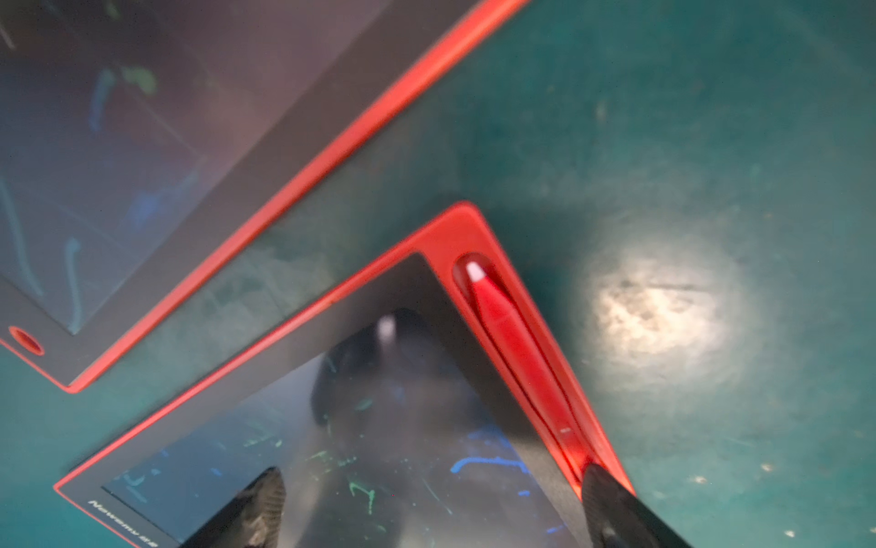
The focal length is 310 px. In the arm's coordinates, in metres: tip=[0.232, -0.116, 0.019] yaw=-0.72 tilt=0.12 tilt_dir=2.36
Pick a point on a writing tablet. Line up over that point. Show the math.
Writing tablet: pixel (264, 428)
Going straight down, the gripper lands at: (435, 456)
Gap right in the picture ≈ -0.059 m
Gap up in the picture ≈ 0.002 m
Picture right, in the arm's axes = (cos(yaw), sin(yaw)) = (cos(-0.72), sin(-0.72)) = (0.752, -0.659)
Picture up, in the arm's axes = (-sin(yaw), cos(yaw)) = (0.659, 0.752)
Move = gap right × picture right + gap up × picture up = -0.059 × (0.752, -0.659) + 0.002 × (0.659, 0.752) = (-0.043, 0.040) m
New position = tip + move = (0.232, -0.116) + (-0.043, 0.040) = (0.189, -0.076) m
Length of the move = √((-0.043)² + 0.040²) = 0.059 m
Already lined up (within 0.02 m)? 0.059 ≥ 0.02, so no
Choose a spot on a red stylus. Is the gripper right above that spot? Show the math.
Red stylus: pixel (517, 350)
Going straight down, the gripper lands at: (435, 456)
Gap right in the picture ≈ 0.022 m
Gap up in the picture ≈ 0.040 m
Picture right, in the arm's axes = (cos(yaw), sin(yaw)) = (cos(-0.72), sin(-0.72)) = (0.752, -0.659)
Picture up, in the arm's axes = (-sin(yaw), cos(yaw)) = (0.659, 0.752)
Move = gap right × picture right + gap up × picture up = 0.022 × (0.752, -0.659) + 0.040 × (0.659, 0.752) = (0.043, 0.016) m
New position = tip + move = (0.232, -0.116) + (0.043, 0.016) = (0.275, -0.100) m
Length of the move = √(0.043² + 0.016²) = 0.046 m
Lined up (within 0.02 m)? 0.046 ≥ 0.02, so no
